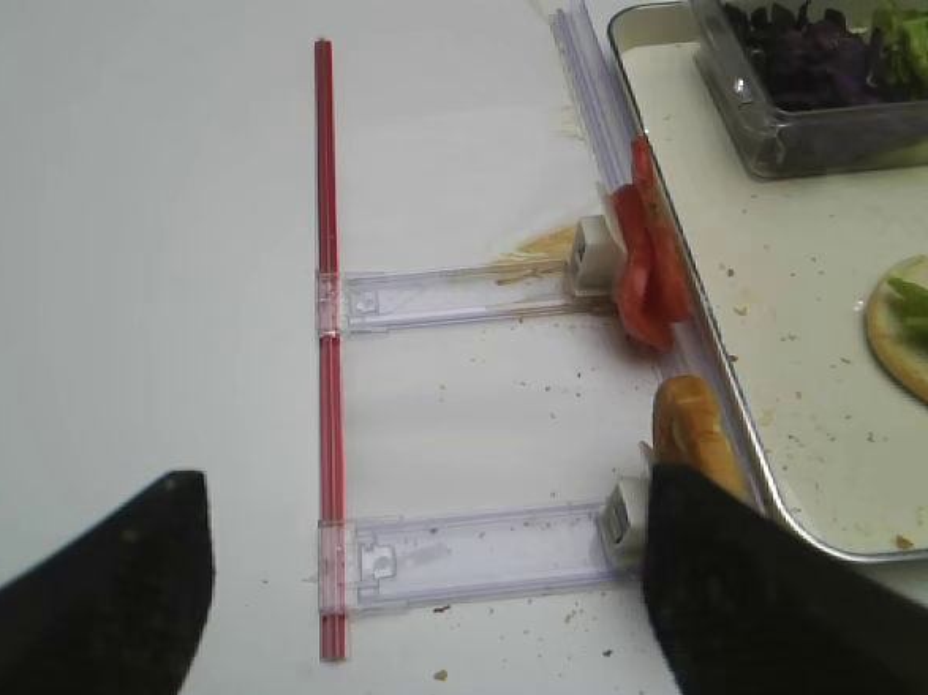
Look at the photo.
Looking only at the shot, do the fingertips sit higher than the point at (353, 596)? yes
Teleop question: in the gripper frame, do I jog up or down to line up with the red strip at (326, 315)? down
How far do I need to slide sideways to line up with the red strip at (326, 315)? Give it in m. 0.049 m to the left
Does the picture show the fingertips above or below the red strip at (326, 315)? below
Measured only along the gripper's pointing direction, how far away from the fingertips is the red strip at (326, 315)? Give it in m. 0.282 m
